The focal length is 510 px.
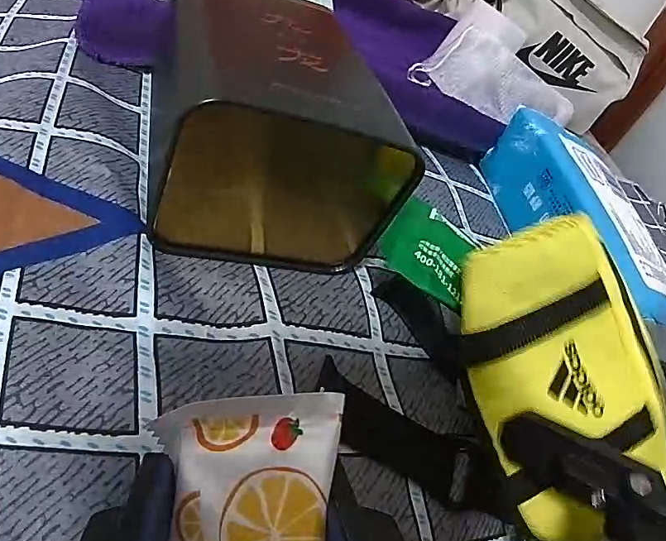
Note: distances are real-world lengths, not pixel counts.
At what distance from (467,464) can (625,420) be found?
5.8 centimetres

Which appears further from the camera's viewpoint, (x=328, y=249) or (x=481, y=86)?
(x=481, y=86)

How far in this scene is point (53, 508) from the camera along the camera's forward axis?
9.7cm

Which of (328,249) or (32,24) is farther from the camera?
(32,24)

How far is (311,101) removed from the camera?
146 millimetres

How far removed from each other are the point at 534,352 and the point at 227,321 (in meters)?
0.099

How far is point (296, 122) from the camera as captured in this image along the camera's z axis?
138 millimetres

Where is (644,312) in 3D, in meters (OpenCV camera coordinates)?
(0.149, 0.014, 0.208)

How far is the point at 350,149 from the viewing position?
150mm

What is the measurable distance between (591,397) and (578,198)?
0.461 ft

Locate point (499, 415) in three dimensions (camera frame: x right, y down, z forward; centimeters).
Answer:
(5.5, 4.5, 15.4)

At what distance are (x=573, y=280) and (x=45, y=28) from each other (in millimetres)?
272

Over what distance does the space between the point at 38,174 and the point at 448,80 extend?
1.014ft

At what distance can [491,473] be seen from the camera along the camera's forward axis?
15.9 centimetres

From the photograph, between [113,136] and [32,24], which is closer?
[113,136]

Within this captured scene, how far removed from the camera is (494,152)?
12.54 inches

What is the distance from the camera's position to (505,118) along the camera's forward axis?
367 millimetres

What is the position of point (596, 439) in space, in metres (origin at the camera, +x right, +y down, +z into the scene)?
(0.083, 0.047, 0.135)

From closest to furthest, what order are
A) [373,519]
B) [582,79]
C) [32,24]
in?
1. [373,519]
2. [32,24]
3. [582,79]

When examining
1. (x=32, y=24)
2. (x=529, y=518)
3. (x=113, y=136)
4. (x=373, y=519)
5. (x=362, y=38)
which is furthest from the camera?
(x=362, y=38)

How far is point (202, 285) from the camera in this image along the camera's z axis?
16.3 cm

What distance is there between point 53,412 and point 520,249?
6.03 inches

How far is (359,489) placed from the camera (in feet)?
0.465
